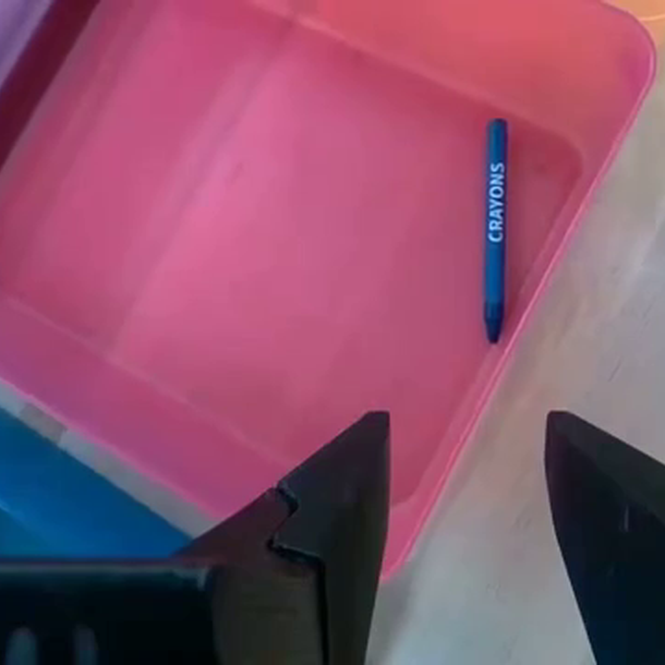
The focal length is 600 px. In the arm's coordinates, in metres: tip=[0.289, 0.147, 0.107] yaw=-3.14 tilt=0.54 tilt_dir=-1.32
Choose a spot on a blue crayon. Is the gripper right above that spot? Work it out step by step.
Blue crayon: at (499, 159)
Spot straight below the gripper: (498, 442)
Gap right in the image ~ 0.003 m
Gap up in the image ~ 0.107 m
Image right, in the arm's axes = (cos(yaw), sin(yaw)) = (cos(-3.14), sin(-3.14)) = (-1.000, -0.002)
Image up, in the arm's axes = (-sin(yaw), cos(yaw)) = (0.002, -1.000)
Move = gap right * image right + gap up * image up = 0.003 * (-1.000, -0.002) + 0.107 * (0.002, -1.000) = (-0.003, -0.107) m
Target = tip + move = (0.289, 0.147) + (-0.003, -0.107) = (0.286, 0.040) m
Distance to move = sqrt((-0.003)**2 + (-0.107)**2) = 0.107 m
Lined up (within 0.02 m)? 0.107 >= 0.02, so no
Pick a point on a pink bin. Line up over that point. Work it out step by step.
Pink bin: at (187, 252)
Spot straight below the gripper: (498, 442)
Gap right in the image ~ -0.129 m
Gap up in the image ~ 0.079 m
Image right, in the arm's axes = (cos(yaw), sin(yaw)) = (cos(-3.14), sin(-3.14)) = (-1.000, -0.002)
Image up, in the arm's axes = (-sin(yaw), cos(yaw)) = (0.002, -1.000)
Move = gap right * image right + gap up * image up = -0.129 * (-1.000, -0.002) + 0.079 * (0.002, -1.000) = (0.129, -0.079) m
Target = tip + move = (0.289, 0.147) + (0.129, -0.079) = (0.418, 0.068) m
Distance to move = sqrt(0.129**2 + (-0.079)**2) = 0.151 m
Already lined up (within 0.02 m)? 0.151 >= 0.02, so no
